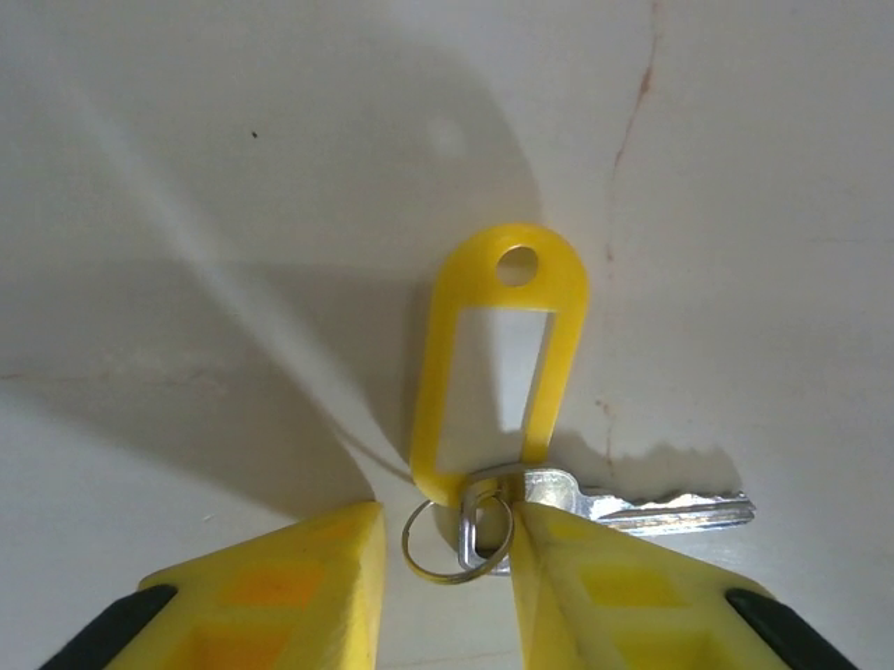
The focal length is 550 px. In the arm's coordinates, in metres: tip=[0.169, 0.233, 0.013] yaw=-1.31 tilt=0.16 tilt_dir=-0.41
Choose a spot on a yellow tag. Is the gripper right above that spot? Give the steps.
Yellow tag: pixel (496, 363)
Where the gripper would land: (452, 531)
Error right in the image ≈ 0.006 m
Error up in the image ≈ 0.031 m
Image right, in the arm's axes = (cos(yaw), sin(yaw)) = (cos(-1.31), sin(-1.31)) = (0.258, -0.966)
Image up, in the arm's axes = (-sin(yaw), cos(yaw)) = (0.966, 0.258)
Move = error right · image right + error up · image up = 0.006 · (0.258, -0.966) + 0.031 · (0.966, 0.258) = (0.031, 0.002) m
Goal = tip + move = (0.169, 0.233) + (0.031, 0.002) = (0.200, 0.235) m
Length of the move = √(0.031² + 0.002²) = 0.031 m
Lined up (within 0.02 m)? 0.031 ≥ 0.02, so no
